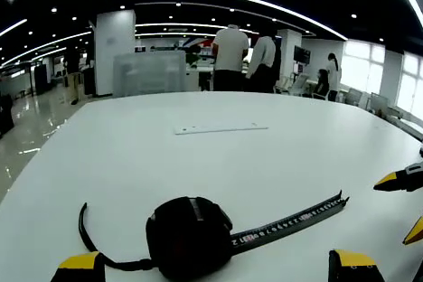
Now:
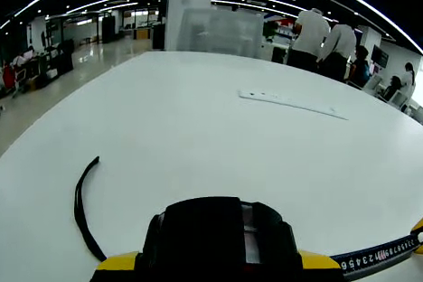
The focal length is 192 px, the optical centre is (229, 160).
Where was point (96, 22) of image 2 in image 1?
[28, 72]
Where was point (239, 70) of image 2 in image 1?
[171, 107]
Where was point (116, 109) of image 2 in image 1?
[82, 163]
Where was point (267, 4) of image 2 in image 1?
[189, 29]
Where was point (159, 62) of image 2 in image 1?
[100, 113]
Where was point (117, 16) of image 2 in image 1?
[48, 64]
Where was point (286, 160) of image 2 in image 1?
[221, 173]
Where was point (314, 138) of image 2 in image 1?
[240, 151]
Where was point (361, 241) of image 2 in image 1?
[290, 210]
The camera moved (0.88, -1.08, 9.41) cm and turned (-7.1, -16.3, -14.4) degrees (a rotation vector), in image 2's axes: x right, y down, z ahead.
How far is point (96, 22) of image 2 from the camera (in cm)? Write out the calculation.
In image 1: (28, 72)
Lens distortion: too large to triangulate
Depth by eye ~ 324.6 cm
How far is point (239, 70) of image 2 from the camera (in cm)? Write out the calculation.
In image 1: (171, 107)
Lens distortion: too large to triangulate
Depth by eye ~ 54.7 cm
